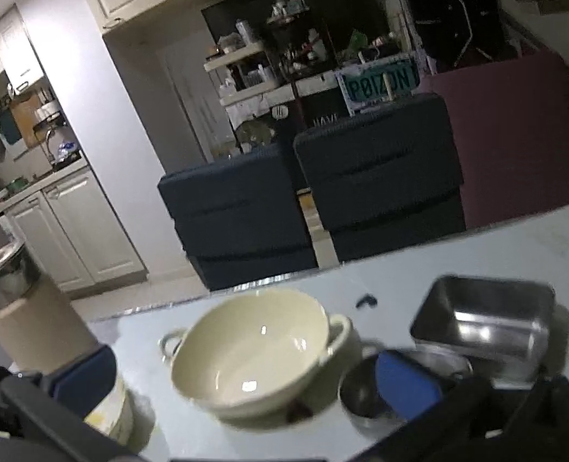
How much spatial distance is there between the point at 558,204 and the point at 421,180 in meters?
1.31

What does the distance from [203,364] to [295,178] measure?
611 millimetres

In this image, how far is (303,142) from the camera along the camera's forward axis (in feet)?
3.01

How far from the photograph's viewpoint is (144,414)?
43.7cm

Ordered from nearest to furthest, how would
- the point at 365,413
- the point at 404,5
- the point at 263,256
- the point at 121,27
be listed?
the point at 365,413 < the point at 263,256 < the point at 404,5 < the point at 121,27

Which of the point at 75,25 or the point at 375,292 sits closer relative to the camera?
the point at 375,292

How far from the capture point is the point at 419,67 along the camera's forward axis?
175.2 cm

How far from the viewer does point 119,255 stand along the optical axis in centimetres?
243.7

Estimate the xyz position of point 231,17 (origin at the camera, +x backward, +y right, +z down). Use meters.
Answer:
(-2.067, -0.273, -1.223)

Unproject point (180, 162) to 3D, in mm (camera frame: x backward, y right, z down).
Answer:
(-2290, -598, -404)

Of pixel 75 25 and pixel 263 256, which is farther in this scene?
pixel 75 25

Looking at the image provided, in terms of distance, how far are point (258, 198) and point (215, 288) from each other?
35.4 cm

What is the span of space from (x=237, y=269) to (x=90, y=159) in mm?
1501

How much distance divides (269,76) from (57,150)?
1.53 m

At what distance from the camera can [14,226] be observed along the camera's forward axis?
7.947 feet

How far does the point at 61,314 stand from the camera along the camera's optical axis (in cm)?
54.6

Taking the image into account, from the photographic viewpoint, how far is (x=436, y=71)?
169.9 centimetres

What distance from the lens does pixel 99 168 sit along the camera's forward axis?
213.8 centimetres

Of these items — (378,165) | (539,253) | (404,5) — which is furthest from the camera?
(404,5)

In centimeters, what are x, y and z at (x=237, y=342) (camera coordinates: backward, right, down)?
(-48.7, -5.7, 13.8)

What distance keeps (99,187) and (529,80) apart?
2.35 m

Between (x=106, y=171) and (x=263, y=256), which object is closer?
(x=263, y=256)

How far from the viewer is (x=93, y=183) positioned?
2.21 meters
